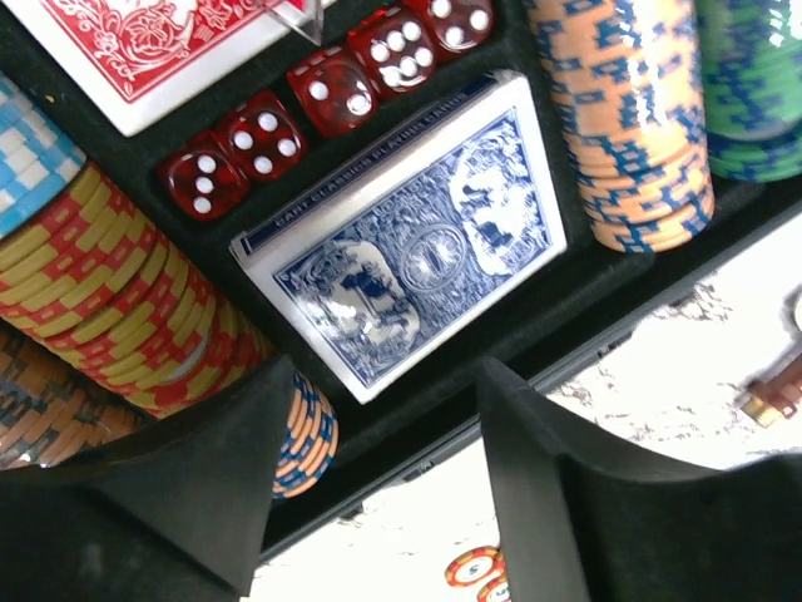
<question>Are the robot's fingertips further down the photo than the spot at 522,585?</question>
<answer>No.</answer>
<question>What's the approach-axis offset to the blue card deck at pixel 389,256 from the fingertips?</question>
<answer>1.9 centimetres.</answer>
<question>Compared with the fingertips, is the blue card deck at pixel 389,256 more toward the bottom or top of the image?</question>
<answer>Top.</answer>
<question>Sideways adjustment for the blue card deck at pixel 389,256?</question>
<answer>0.2 centimetres to the right.</answer>
